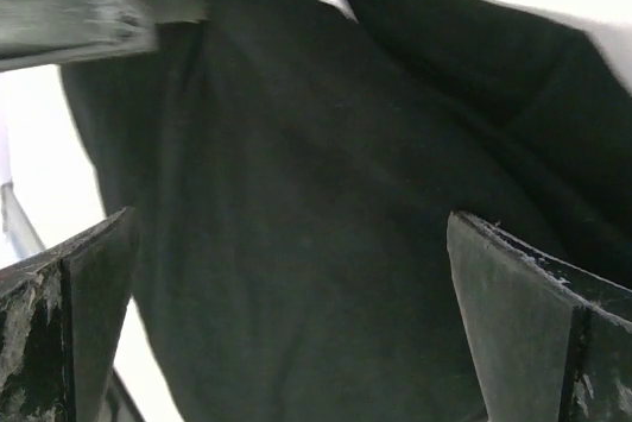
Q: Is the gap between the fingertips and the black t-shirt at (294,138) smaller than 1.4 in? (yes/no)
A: No.
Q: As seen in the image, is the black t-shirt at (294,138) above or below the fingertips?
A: Above.
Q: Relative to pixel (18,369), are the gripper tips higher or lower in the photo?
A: Higher.
